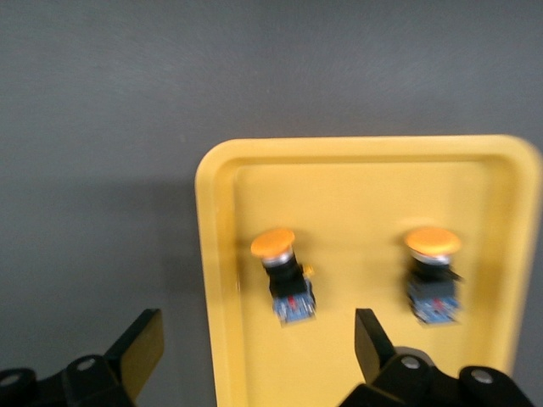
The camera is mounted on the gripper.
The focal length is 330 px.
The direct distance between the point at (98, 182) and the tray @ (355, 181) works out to 23.6 centimeters.
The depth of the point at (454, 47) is 25.5 centimeters.
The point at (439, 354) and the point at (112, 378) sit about 32.7 centimeters from each other.
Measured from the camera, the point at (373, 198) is 28.8 centimeters away.
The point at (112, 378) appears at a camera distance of 9.5 centimeters.
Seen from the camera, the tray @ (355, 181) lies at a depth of 28.5 centimeters.
